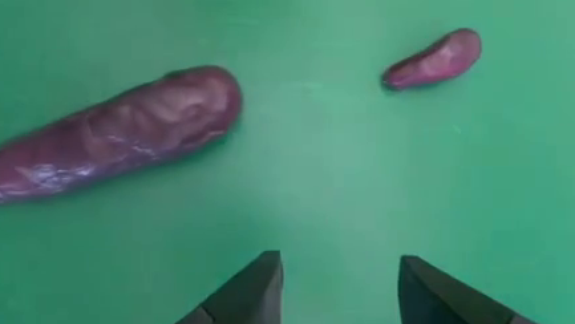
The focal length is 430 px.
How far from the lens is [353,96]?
0.828ft

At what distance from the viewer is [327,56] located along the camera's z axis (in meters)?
0.253

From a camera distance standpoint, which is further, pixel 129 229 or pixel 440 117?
pixel 440 117

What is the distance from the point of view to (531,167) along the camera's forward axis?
26.0 cm

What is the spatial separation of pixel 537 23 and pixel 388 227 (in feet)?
0.528

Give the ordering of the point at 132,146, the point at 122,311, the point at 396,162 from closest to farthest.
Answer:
the point at 132,146 < the point at 122,311 < the point at 396,162

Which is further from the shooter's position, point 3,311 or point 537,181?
point 537,181

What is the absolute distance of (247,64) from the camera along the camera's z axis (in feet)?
0.813

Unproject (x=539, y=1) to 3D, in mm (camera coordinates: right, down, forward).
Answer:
(159, -101, 271)

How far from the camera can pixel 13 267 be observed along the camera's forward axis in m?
0.224

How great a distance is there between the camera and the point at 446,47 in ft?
0.790

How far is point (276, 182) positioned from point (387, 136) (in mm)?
70

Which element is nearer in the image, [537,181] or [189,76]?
[189,76]

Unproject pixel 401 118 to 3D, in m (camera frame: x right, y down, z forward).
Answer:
(0.068, -0.025, 0.254)

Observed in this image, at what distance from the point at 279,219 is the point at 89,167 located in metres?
0.100

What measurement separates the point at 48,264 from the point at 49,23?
0.421 ft

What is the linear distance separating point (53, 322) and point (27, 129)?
0.335ft

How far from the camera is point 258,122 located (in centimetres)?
24.5

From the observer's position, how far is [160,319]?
0.750 feet

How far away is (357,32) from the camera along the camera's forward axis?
0.256 m

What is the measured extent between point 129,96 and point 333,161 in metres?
0.113

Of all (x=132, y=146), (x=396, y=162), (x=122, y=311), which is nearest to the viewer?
(x=132, y=146)

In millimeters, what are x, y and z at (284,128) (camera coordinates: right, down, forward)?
(-1, -19, 246)
